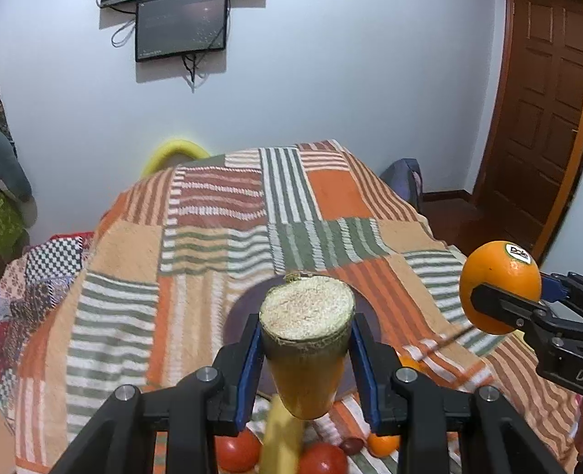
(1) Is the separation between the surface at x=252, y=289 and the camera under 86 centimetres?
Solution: Yes.
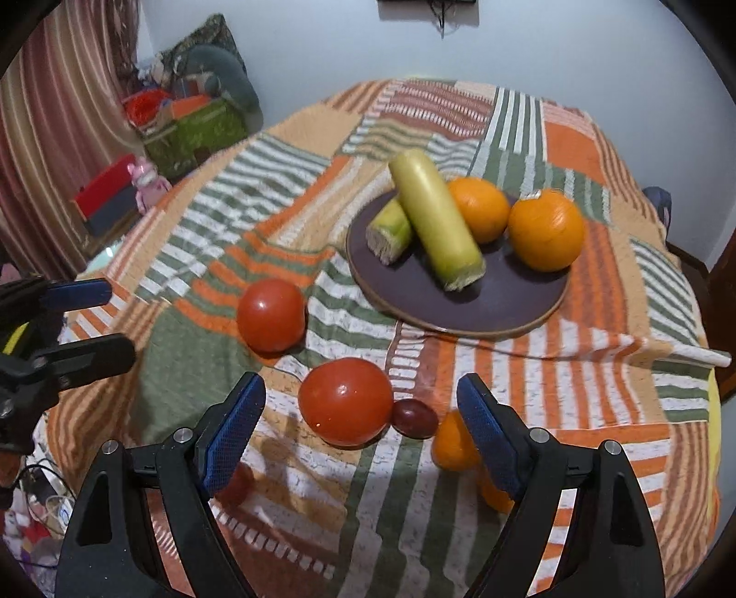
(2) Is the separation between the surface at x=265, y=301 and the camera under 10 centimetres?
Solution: No.
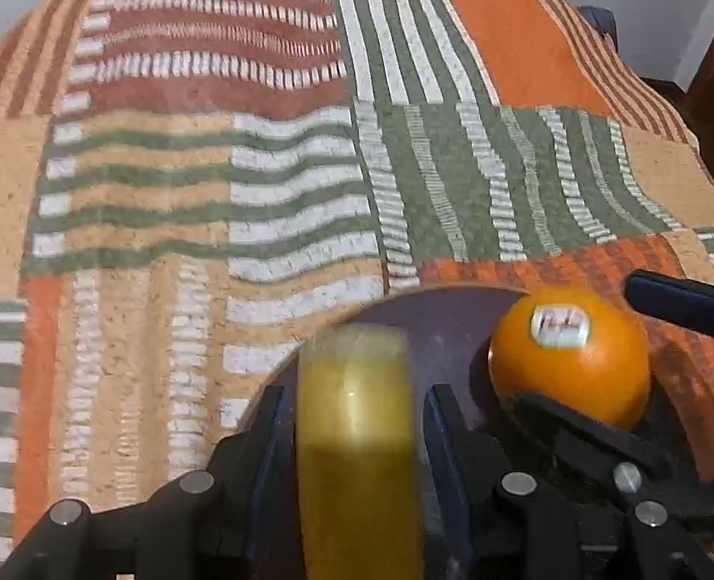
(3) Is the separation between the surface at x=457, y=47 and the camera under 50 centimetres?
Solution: Yes.
